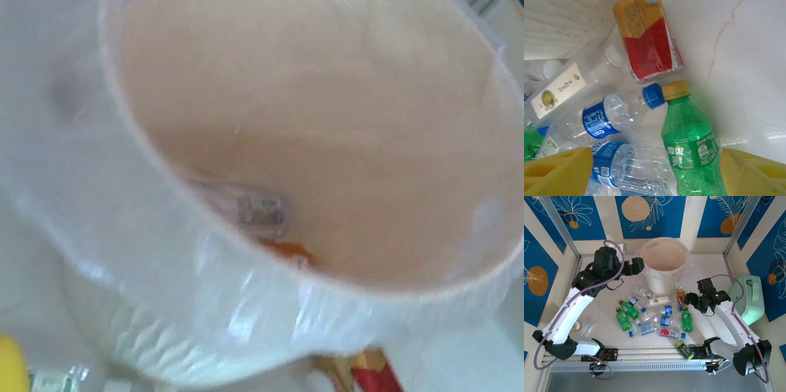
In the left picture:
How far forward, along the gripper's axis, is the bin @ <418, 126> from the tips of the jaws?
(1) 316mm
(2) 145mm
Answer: 1
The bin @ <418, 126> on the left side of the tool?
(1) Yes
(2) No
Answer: 2
